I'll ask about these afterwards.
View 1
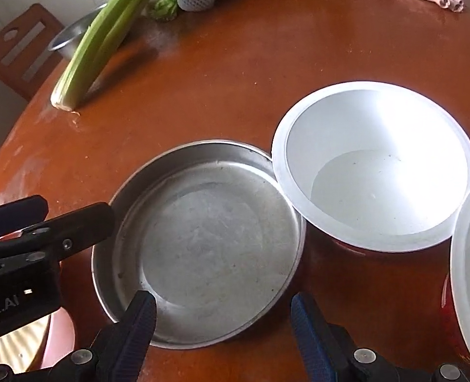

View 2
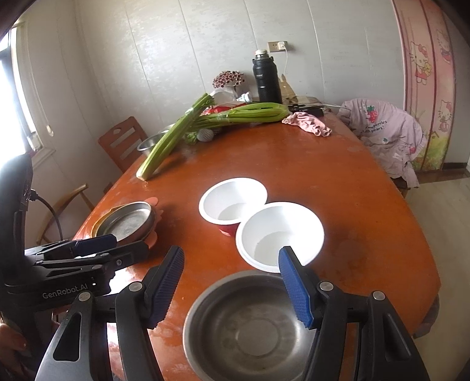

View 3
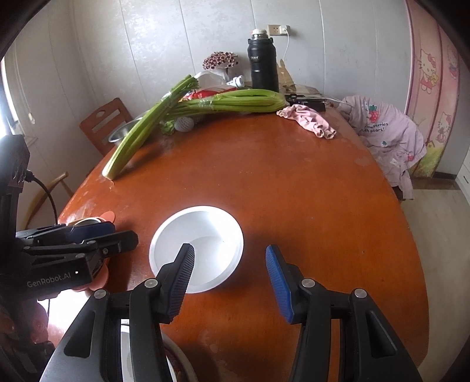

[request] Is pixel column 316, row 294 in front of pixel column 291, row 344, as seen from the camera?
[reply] Yes
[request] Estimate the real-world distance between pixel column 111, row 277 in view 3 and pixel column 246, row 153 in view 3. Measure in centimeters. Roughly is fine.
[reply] 36 cm
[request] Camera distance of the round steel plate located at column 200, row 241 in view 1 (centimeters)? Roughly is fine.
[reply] 18 cm
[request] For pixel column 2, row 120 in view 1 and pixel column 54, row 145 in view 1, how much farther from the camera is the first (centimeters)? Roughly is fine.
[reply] 64 cm
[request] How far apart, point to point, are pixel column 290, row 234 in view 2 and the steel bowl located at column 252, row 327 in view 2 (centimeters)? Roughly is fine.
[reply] 14 cm
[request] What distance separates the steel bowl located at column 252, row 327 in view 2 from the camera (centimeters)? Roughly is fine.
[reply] 18 cm
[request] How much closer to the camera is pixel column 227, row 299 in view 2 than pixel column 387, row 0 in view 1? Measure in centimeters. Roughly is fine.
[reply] 15 cm
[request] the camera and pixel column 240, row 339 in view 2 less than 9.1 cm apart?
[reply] No
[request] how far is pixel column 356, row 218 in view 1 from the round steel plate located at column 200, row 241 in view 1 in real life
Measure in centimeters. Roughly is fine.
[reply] 10 cm
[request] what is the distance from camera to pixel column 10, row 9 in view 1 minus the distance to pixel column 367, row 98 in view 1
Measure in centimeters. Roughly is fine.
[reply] 70 cm
